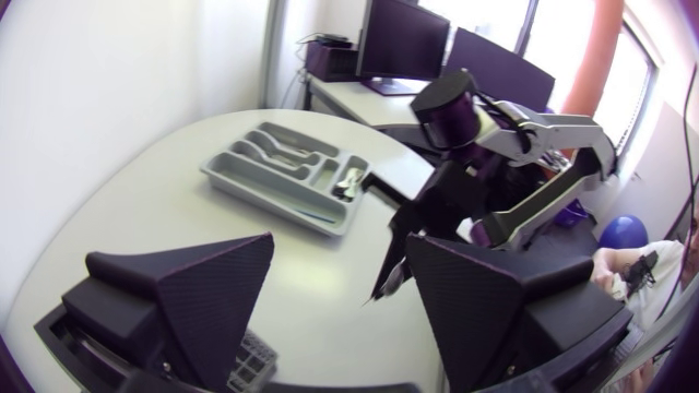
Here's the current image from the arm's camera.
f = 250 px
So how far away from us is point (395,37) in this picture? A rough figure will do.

43 inches

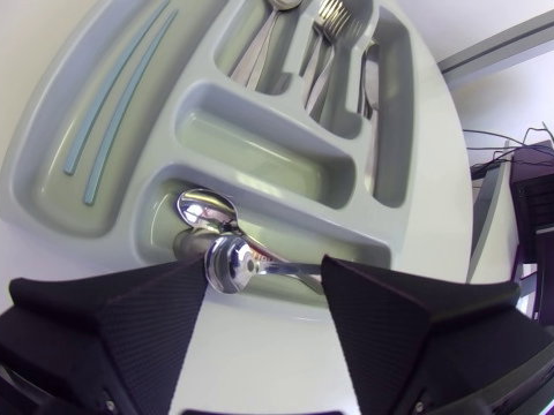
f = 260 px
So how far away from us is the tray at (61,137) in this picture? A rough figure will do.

5 inches

